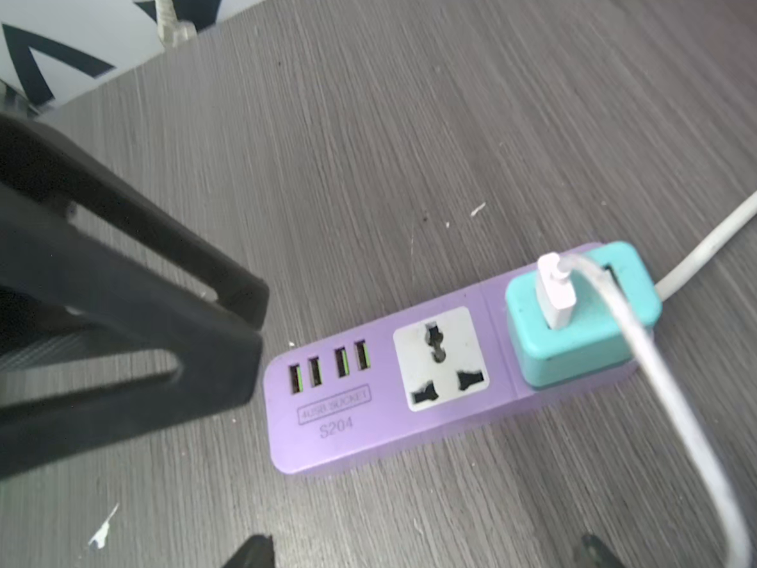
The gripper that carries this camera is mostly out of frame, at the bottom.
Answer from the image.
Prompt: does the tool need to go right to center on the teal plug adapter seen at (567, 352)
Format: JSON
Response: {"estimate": true}

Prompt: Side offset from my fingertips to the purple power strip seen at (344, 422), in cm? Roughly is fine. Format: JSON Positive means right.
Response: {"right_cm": -4}

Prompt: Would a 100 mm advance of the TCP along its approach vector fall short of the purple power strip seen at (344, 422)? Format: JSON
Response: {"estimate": false}

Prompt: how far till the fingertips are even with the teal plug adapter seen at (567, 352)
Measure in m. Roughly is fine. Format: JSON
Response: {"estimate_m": 0.04}

